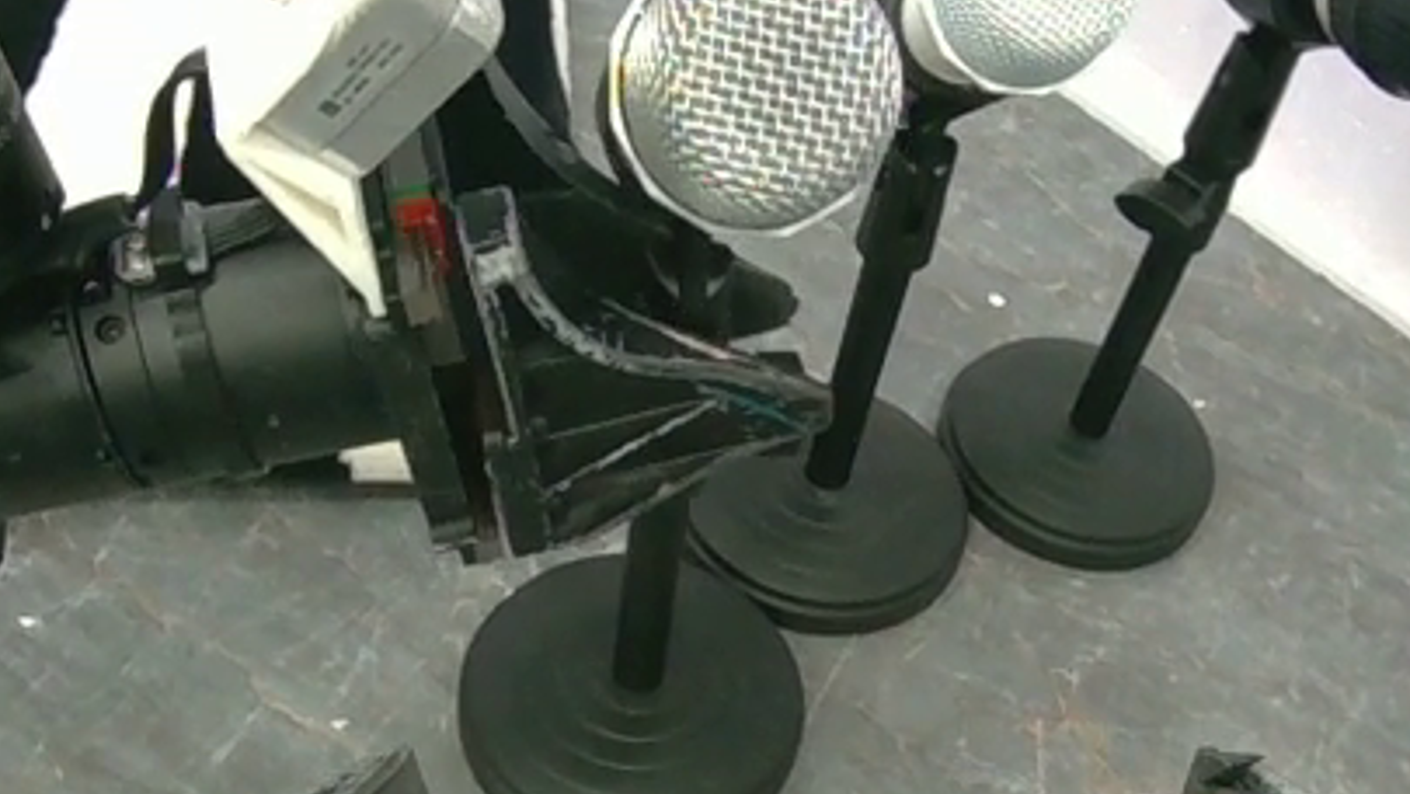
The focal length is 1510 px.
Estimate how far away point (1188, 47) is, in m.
0.73
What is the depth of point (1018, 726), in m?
0.52
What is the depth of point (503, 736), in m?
0.47
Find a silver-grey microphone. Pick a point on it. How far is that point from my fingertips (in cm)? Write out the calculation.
Where the fingertips would meet: at (805, 784), depth ≈ 15.0 cm
Silver-grey microphone: at (750, 78), depth ≈ 24.2 cm
Ahead = object depth - fingertip depth = 24.2 - 15.0 = 9.2 cm
Right of the fingertips ≈ -1.0 cm
Down from the fingertips ≈ -10.3 cm
Straight-line distance = √(ahead² + right² + down²) = √(9.2² + (-1.0)² + (-10.3)²) = 13.8 cm
